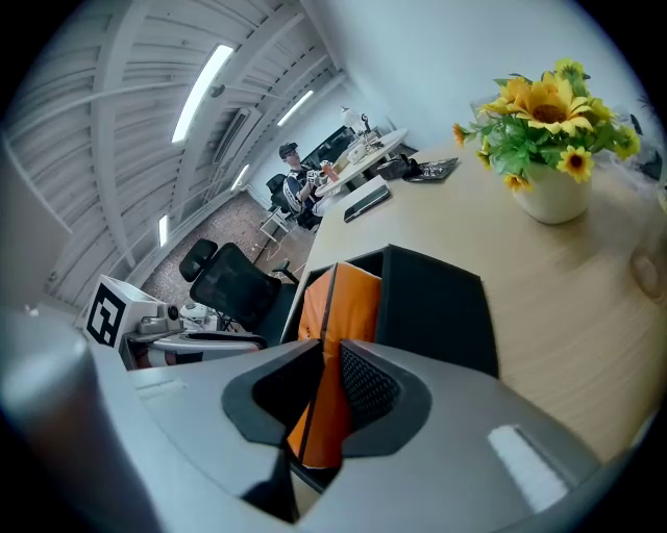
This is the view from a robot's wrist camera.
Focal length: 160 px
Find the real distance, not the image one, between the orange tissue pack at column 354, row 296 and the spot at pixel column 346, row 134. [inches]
About 201.6 inches.
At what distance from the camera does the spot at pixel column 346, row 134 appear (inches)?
About 145.0 inches.
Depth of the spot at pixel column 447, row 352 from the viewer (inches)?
About 3.7 inches.
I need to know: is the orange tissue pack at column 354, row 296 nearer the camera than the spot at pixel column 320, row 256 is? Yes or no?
Yes.
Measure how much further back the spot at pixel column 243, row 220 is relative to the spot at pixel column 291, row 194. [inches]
About 112.0 inches.
